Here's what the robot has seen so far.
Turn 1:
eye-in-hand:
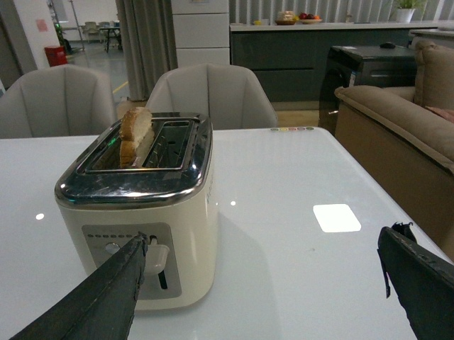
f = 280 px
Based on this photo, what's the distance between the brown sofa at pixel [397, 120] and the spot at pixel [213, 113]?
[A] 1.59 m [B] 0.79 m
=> [B]
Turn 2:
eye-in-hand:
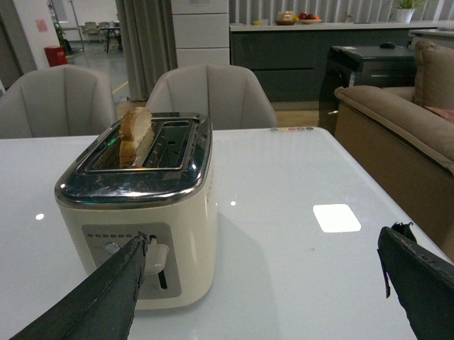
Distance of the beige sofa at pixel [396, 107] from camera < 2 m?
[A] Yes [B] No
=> [A]
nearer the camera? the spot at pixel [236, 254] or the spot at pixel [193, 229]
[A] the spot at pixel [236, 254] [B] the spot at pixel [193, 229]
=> [B]
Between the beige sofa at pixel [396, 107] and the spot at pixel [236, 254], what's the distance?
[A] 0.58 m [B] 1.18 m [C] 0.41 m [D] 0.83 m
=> [B]
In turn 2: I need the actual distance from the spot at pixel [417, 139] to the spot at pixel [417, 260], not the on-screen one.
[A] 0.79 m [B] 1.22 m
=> [B]
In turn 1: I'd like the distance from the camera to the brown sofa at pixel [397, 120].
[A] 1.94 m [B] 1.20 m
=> [B]
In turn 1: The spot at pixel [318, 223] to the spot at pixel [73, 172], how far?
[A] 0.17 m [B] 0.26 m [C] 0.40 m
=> [C]
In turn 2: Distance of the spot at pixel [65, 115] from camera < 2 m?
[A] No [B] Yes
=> [B]
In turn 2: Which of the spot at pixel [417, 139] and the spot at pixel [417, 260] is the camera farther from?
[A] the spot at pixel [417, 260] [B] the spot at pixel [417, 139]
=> [B]
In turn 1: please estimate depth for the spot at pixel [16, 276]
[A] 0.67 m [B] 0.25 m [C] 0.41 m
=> [C]
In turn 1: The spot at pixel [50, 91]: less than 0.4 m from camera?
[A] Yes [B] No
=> [B]
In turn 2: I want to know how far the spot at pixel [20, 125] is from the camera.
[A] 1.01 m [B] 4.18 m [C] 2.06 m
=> [A]
